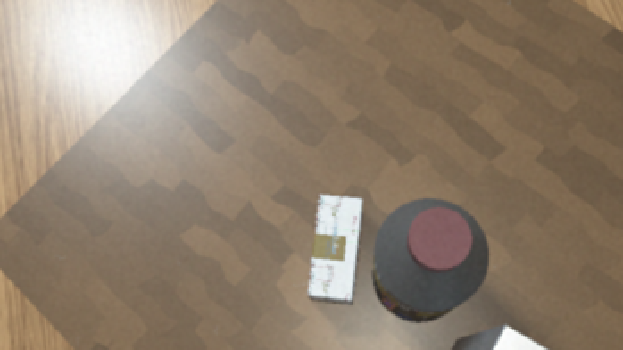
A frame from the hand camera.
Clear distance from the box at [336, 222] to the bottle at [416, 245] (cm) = 1.1 centimeters
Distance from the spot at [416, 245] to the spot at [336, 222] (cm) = 12.0 centimeters
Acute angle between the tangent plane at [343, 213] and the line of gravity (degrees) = 90°
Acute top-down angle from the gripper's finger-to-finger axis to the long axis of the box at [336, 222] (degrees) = 83°
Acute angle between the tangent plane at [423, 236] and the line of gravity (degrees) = 90°
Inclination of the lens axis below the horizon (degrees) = 72°
